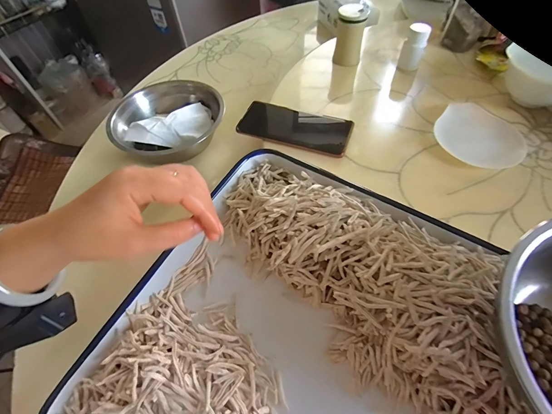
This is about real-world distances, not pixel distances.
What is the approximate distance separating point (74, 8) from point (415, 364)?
1761 millimetres

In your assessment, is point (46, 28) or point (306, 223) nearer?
point (306, 223)

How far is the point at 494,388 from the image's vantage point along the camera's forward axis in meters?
0.209

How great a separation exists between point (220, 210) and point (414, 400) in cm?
25.9

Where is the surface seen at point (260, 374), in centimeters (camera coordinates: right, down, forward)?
(-1.4, 15.2, 25.9)

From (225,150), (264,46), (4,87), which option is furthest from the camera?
(4,87)

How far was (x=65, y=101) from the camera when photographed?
1.357m

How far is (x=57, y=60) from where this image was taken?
1.330 meters

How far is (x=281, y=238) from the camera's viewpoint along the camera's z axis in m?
0.284

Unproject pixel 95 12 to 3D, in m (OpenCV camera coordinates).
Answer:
(-0.825, -0.885, 1.303)

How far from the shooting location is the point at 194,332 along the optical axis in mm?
278

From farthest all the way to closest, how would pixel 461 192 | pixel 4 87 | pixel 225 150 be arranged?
pixel 4 87
pixel 225 150
pixel 461 192

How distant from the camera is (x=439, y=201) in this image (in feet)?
1.131

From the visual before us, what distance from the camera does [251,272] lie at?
309 millimetres

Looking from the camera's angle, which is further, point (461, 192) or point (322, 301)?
point (461, 192)

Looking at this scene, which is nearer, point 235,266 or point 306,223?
point 306,223

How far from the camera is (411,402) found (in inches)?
9.23

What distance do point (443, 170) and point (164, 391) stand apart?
392mm

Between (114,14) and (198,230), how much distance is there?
1.573 meters

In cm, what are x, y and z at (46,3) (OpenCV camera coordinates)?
(-92.7, -82.2, 115.4)

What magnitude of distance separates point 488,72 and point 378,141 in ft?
0.850

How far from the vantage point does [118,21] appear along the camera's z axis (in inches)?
52.94

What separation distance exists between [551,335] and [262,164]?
0.297 m
